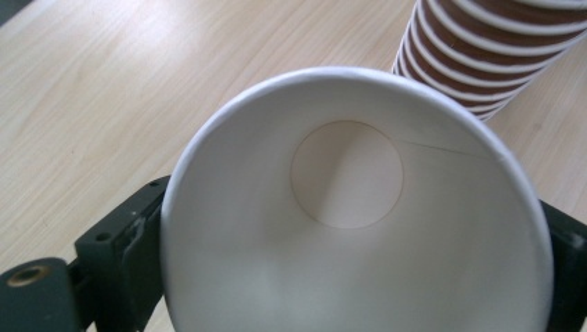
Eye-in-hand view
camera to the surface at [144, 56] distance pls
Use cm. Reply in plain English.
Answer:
From the lens, the surface at [144, 56] is about 26.3cm away.
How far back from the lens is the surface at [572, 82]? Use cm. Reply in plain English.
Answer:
Measured from the camera, the surface at [572, 82] is 22.9cm away.
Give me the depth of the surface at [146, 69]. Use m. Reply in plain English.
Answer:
The surface at [146, 69] has a depth from the camera of 0.259m.
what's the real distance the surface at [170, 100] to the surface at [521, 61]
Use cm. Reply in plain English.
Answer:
The estimated distance from the surface at [521, 61] to the surface at [170, 100] is 23.9cm.
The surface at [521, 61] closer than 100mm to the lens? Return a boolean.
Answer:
False
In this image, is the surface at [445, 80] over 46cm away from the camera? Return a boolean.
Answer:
False
